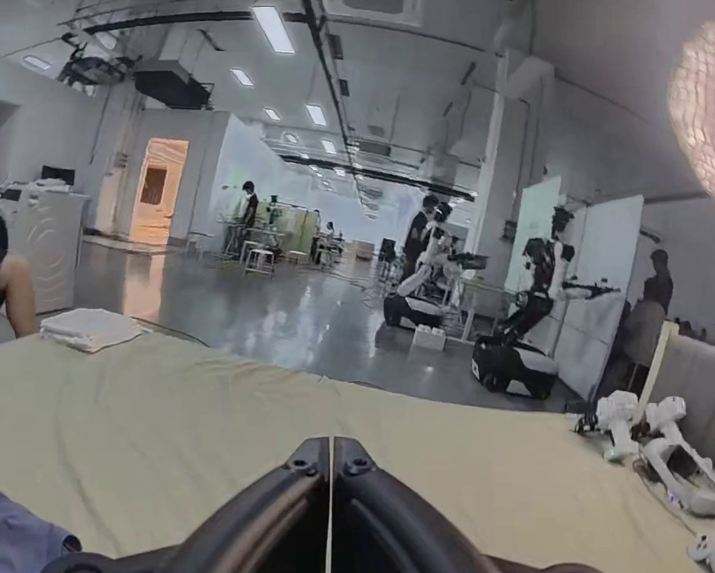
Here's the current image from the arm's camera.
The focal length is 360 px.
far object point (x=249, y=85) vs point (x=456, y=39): point (x=249, y=85)
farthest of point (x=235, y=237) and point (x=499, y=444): point (x=235, y=237)
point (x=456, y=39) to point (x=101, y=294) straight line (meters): 6.5
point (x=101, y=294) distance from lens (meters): 2.8
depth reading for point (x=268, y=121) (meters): 7.3
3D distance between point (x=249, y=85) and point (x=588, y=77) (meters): 6.7
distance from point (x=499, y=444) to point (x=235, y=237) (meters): 6.5
